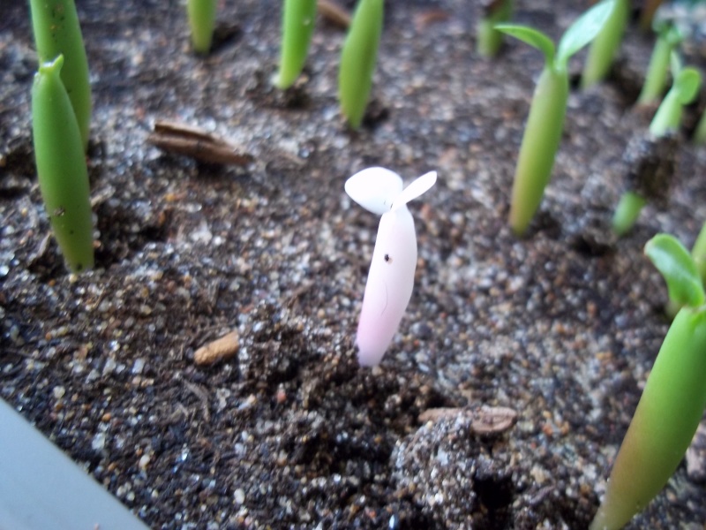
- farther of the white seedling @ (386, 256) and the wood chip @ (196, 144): The wood chip.
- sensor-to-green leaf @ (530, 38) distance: 116 mm.
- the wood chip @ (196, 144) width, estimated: 4 mm.
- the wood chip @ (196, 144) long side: 13 mm.
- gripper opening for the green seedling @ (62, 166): 5 mm.
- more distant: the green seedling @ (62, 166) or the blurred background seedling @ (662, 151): The blurred background seedling.
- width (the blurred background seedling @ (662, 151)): 6 mm.
